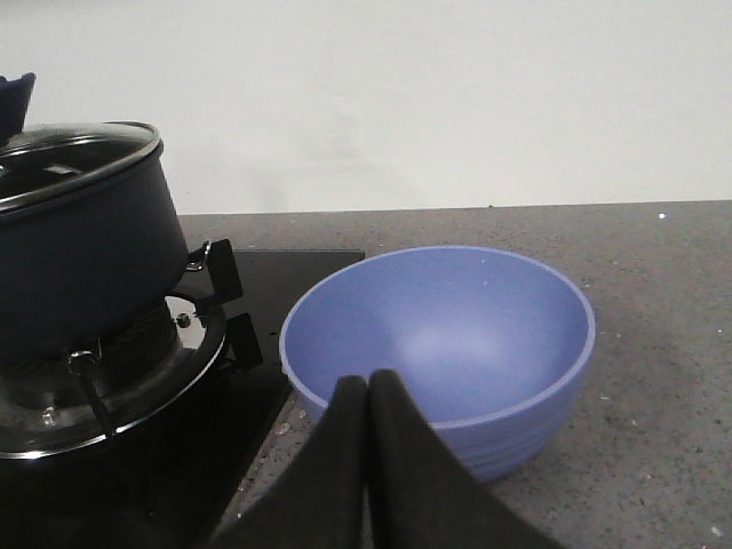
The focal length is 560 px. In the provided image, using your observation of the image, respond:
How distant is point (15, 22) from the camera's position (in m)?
0.603

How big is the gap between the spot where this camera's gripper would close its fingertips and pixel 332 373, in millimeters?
194

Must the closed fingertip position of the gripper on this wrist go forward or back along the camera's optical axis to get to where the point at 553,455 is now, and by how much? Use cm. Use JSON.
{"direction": "forward", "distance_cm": 16.6}

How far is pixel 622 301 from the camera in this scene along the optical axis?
0.394 metres

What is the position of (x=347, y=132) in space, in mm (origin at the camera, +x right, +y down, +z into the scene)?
(-24, -133, 572)

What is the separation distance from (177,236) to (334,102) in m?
0.254

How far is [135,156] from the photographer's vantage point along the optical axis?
1.037ft

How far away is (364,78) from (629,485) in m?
0.416

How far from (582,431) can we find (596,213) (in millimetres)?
282

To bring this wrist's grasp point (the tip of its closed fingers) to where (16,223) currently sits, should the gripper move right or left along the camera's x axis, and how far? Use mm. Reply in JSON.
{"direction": "left", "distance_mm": 169}

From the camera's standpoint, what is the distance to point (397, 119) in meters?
0.553

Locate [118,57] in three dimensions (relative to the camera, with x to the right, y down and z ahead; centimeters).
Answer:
(-26.5, -21.5, 59.3)

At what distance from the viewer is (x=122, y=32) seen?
57.8 centimetres

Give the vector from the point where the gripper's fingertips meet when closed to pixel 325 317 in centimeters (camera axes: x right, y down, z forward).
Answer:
(-2.6, -0.1, 19.9)

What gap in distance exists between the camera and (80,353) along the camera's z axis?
1.007ft

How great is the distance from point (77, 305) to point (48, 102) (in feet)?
1.475

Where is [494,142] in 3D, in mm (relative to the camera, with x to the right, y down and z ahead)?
(120, -116, 542)

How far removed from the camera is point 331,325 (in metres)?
0.318

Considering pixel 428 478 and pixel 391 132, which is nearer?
pixel 428 478

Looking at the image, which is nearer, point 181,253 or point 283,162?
point 181,253

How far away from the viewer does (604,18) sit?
0.469 metres

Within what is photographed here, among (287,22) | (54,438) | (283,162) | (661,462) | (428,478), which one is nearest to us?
(428,478)

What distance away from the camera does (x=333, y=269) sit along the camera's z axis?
0.482 meters

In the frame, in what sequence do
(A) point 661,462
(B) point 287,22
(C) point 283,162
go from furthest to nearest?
(C) point 283,162 > (B) point 287,22 > (A) point 661,462

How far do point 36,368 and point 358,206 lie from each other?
1.170 feet

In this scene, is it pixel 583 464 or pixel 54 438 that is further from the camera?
pixel 54 438
